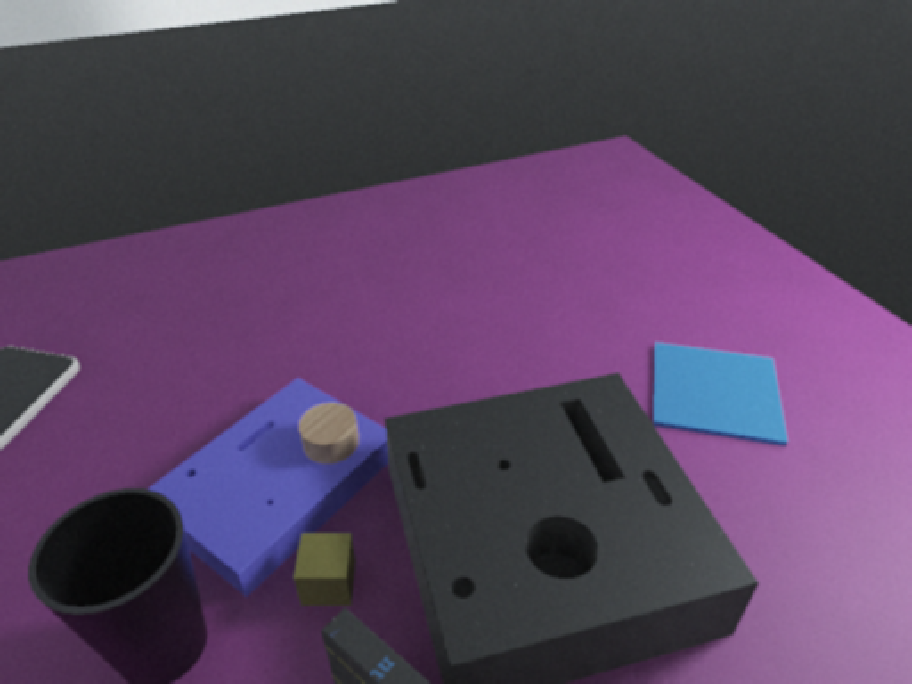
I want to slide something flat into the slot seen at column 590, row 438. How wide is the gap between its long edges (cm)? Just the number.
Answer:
1.5
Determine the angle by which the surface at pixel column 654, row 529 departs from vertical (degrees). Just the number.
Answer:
90
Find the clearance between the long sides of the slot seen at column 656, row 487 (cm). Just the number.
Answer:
0.9
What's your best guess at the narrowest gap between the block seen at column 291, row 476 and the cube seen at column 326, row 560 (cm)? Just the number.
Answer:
1.2
